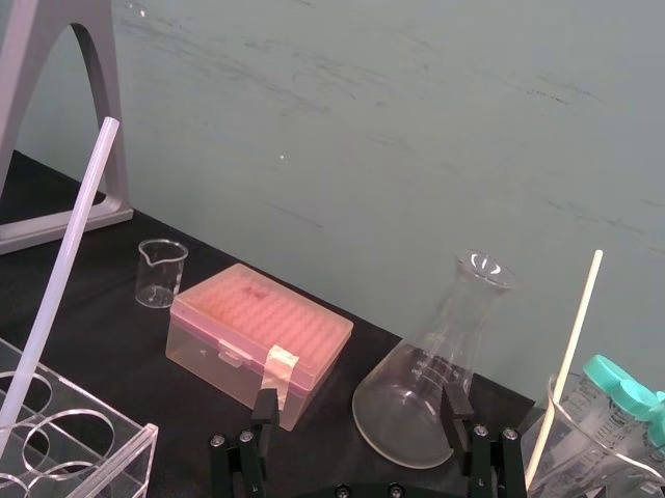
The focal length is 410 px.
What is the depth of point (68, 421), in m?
0.241
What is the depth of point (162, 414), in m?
0.266
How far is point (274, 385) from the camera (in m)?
0.270
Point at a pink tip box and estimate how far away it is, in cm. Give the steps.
Pixel: (239, 313)
Opposite edges: (182, 293), (324, 379)
Apparent size = sqrt((324 - 182)^2 + (379 - 293)^2) = 166 px
Physical size ≈ 11.7 cm
Distance from the camera = focal length * physical size / apparent size = 410 * 11.7 / 166 = 28.9 cm
